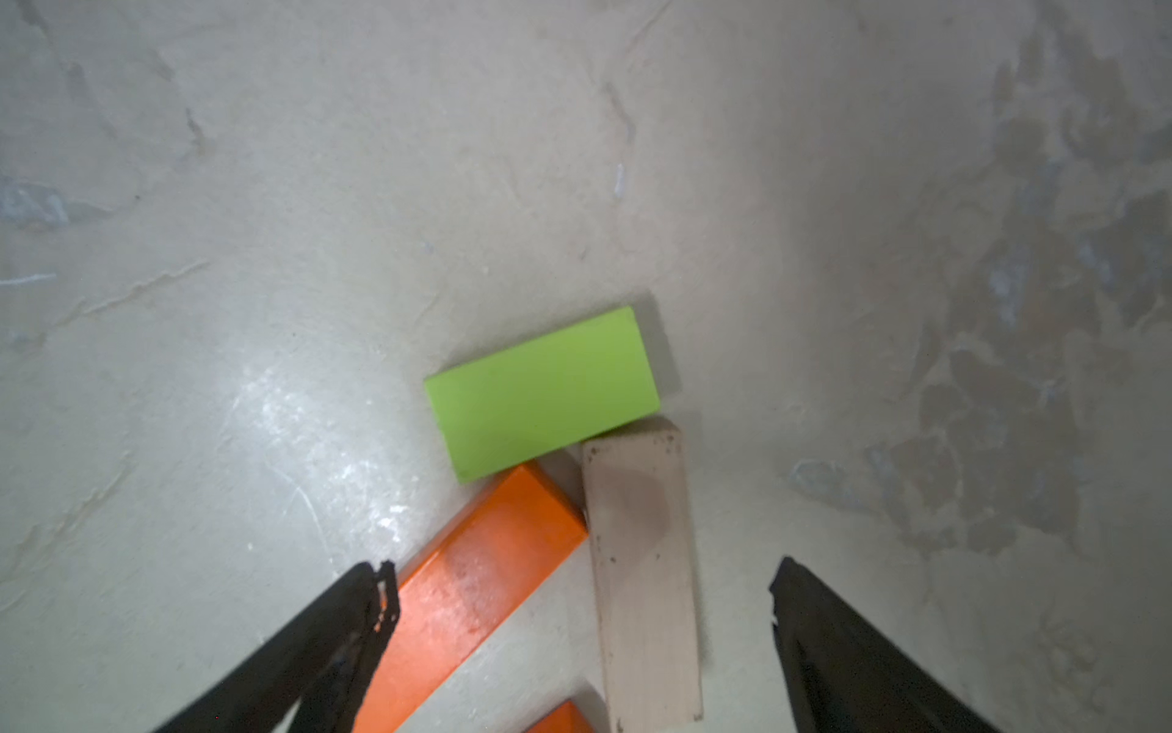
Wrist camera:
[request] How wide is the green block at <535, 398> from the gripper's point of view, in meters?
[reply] 0.029
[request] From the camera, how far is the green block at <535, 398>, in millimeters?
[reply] 115
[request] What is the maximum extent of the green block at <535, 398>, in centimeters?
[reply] 6.0
